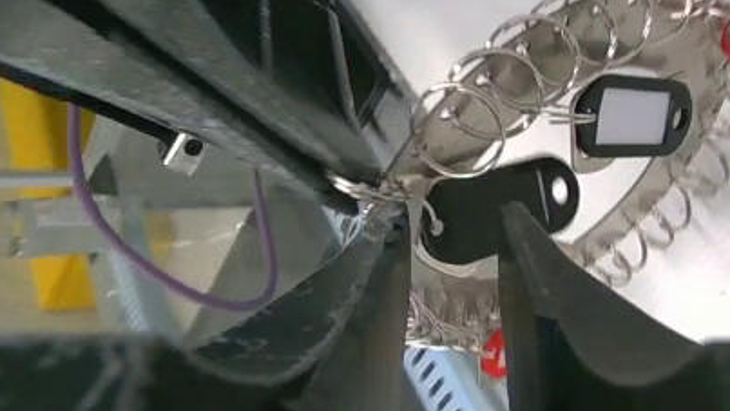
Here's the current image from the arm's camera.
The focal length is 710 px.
With respect to the gripper, is the black tag at column 636, row 114 located on the left or on the right?
Answer: right
Would the hand remain short of the black tag at column 636, row 114 following a 3 inches forward move along its axis? True or false?
Answer: false
